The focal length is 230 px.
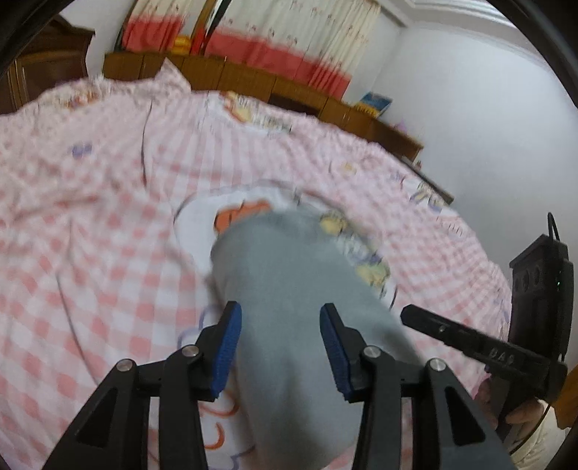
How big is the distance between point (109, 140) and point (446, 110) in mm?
2679

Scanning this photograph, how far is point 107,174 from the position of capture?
0.832 feet

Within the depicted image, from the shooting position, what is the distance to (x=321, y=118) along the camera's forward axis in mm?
2271

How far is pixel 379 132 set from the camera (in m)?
2.164

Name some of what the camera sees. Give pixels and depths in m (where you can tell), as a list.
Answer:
- grey pants [288,311]: 0.166 m
- low wooden cabinet [251,78]: 1.787 m
- pink checked bedspread [84,219]

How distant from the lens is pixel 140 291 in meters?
0.167

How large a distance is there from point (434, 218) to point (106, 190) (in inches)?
32.47

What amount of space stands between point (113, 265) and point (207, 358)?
181 millimetres

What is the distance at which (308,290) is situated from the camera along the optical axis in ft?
0.632

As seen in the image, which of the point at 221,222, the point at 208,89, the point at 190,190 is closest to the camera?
the point at 221,222

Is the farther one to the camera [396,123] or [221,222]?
[396,123]

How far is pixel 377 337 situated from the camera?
0.182 meters

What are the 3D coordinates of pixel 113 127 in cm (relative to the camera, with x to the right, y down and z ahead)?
(-37.4, -24.1, 34.2)

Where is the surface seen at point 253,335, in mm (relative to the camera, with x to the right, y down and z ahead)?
(-23, 66, 138)

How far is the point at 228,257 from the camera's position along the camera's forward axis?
0.604 ft

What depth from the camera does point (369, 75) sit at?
7.988 feet

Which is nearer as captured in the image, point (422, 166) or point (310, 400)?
point (310, 400)

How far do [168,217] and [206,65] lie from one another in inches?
82.11
